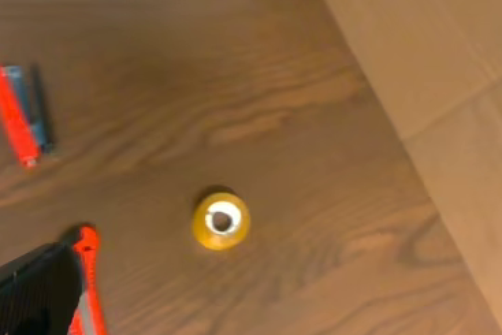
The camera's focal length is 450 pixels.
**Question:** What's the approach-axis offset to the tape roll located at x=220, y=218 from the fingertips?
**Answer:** 30.5 cm

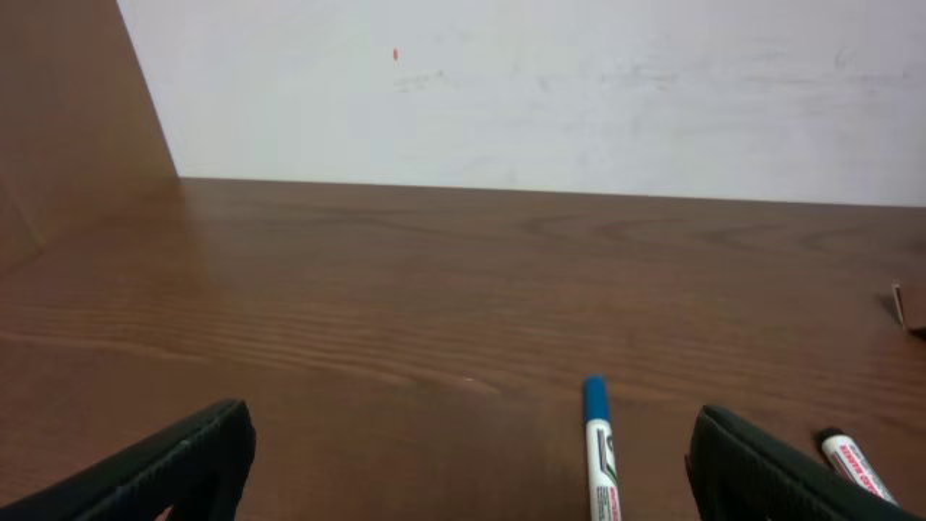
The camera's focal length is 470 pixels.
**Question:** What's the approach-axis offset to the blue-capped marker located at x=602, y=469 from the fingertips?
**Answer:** 10.5 cm

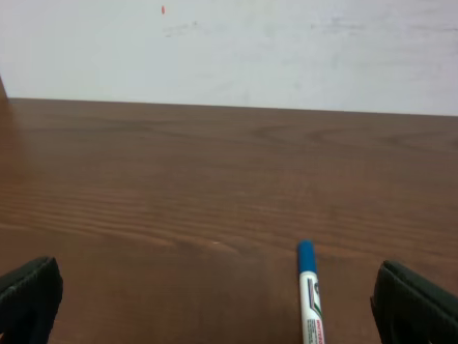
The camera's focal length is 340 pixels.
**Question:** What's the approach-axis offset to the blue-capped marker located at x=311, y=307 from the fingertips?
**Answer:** 10.5 cm

